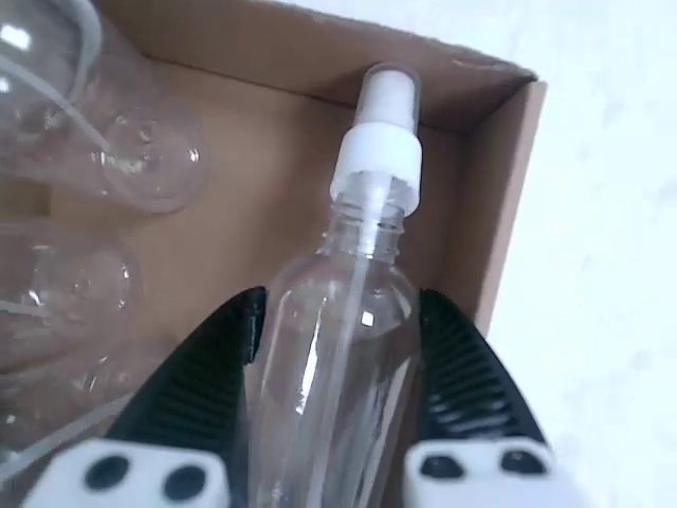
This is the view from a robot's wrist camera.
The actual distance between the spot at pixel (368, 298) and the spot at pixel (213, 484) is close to six centimetres.
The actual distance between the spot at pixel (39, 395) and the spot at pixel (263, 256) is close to nine centimetres.
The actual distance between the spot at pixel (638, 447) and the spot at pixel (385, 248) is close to thirteen centimetres.
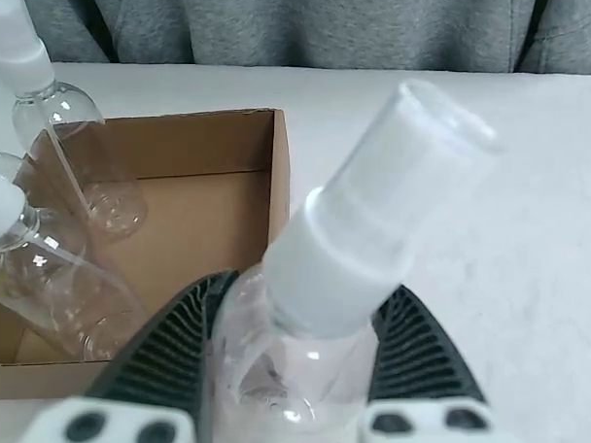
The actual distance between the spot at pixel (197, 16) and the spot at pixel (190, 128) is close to fifteen centimetres.
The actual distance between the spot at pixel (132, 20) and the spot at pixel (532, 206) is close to thirty-eight centimetres.
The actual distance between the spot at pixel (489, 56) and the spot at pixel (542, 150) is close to ten centimetres.
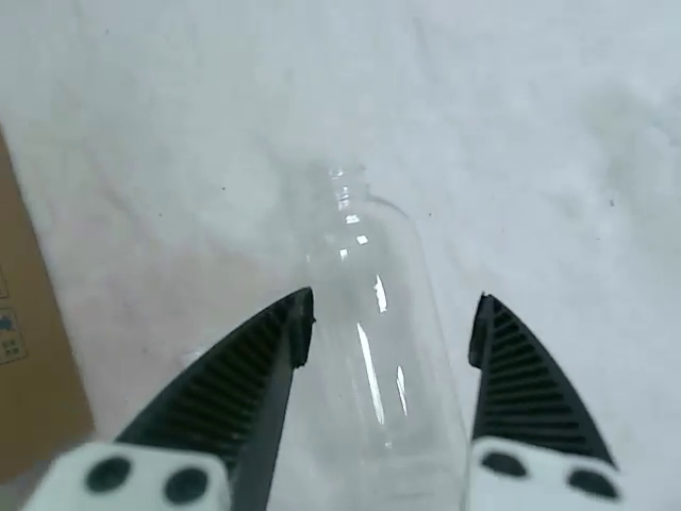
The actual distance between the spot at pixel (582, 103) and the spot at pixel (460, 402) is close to twelve centimetres.
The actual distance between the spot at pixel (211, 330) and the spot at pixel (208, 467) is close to twelve centimetres.
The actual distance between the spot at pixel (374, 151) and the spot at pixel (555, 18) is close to eight centimetres.
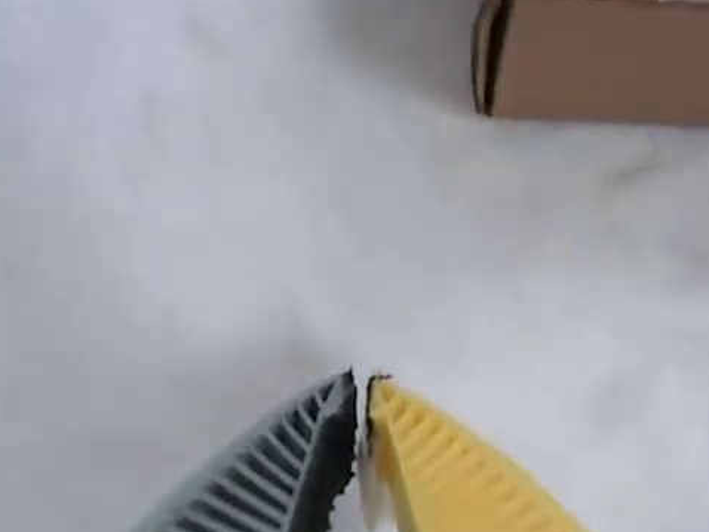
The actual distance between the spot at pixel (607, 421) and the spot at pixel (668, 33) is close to nine centimetres.
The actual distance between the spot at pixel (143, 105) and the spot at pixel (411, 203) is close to eight centimetres.
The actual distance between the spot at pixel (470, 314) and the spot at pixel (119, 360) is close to nine centimetres.
